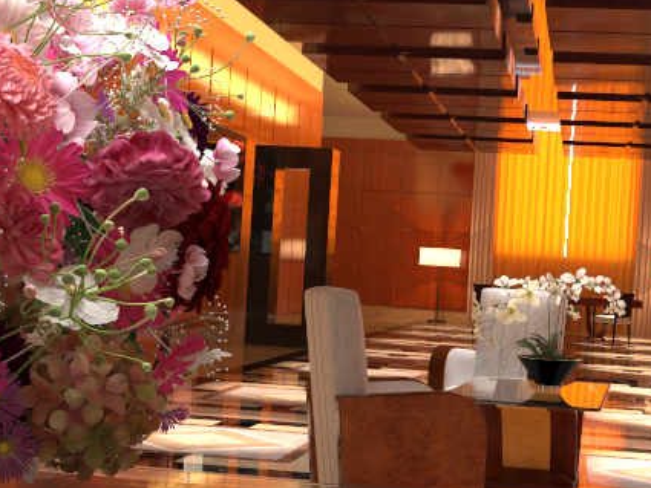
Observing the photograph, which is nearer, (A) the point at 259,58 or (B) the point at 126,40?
(B) the point at 126,40

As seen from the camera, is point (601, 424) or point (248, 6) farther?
point (248, 6)

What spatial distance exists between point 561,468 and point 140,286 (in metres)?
5.62

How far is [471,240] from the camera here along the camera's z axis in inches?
1096

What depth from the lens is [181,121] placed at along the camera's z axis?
120 centimetres

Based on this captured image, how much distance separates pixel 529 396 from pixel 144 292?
5285mm

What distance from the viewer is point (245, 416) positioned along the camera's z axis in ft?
29.9

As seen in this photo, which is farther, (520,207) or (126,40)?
(520,207)

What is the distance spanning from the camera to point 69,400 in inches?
40.5

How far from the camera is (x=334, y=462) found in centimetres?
513

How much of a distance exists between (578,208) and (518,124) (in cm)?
795

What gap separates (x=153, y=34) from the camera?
108 cm

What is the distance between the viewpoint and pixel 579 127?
19.9 meters

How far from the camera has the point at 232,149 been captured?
4.36ft

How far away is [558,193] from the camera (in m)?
27.6

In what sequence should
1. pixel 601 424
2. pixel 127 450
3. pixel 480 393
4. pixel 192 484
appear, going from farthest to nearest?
pixel 601 424, pixel 480 393, pixel 192 484, pixel 127 450

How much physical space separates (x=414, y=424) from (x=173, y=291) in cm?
394

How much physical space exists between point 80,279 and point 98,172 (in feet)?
0.28

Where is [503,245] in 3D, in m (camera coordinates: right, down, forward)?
(3.66, 0.03, 27.78)

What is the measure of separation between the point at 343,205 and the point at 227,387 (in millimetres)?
17588

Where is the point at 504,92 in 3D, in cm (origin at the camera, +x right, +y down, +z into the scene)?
(225, -190, 1700)

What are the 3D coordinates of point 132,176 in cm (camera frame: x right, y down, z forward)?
(-15, -5, 105)

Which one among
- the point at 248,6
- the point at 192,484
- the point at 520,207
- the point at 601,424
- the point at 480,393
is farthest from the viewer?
the point at 520,207
